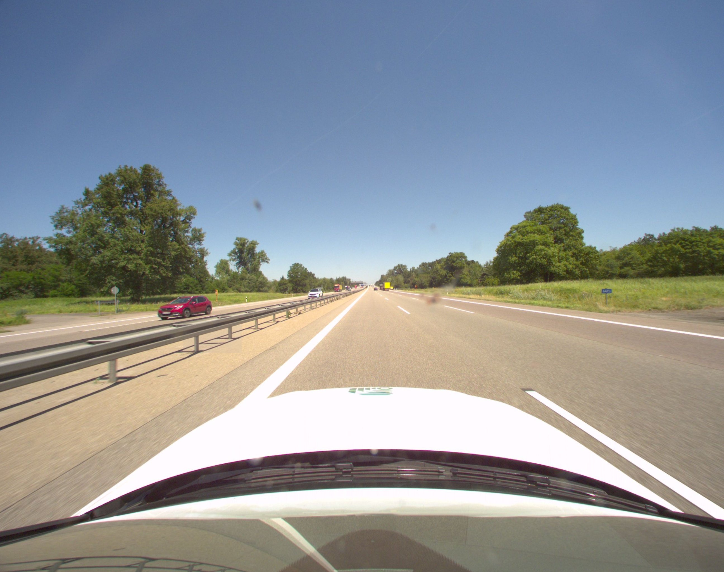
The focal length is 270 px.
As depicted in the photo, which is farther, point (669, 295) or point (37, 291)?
point (37, 291)

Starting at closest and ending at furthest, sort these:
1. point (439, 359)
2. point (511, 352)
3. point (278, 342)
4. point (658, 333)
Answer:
point (439, 359)
point (511, 352)
point (278, 342)
point (658, 333)

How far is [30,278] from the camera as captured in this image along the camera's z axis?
241 ft

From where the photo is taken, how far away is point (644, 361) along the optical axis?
5.30 meters

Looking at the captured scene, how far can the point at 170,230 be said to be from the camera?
51769 mm

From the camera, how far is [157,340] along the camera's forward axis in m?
5.24

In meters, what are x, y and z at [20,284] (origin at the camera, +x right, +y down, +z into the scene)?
(-91.56, 0.09, 71.50)

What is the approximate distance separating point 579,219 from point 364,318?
59.7 meters

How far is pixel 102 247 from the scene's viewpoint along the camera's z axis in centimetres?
3863

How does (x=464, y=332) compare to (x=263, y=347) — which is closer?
(x=263, y=347)

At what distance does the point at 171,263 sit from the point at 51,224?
14084 millimetres

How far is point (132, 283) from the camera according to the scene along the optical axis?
1703 inches

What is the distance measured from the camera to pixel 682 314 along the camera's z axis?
1286 centimetres

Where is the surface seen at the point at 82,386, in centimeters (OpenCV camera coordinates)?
(-473, 168, 450)

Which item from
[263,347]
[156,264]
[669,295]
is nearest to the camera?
[263,347]

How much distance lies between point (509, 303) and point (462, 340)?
57.9ft

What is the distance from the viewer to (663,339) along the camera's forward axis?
24.4ft

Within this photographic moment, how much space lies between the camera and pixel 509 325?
34.2ft

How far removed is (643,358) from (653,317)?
32.9 feet

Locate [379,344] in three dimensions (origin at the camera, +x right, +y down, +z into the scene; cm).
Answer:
(32, 157, 717)

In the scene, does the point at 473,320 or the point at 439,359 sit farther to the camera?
the point at 473,320

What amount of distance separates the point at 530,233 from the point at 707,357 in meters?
49.6

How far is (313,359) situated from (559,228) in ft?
203
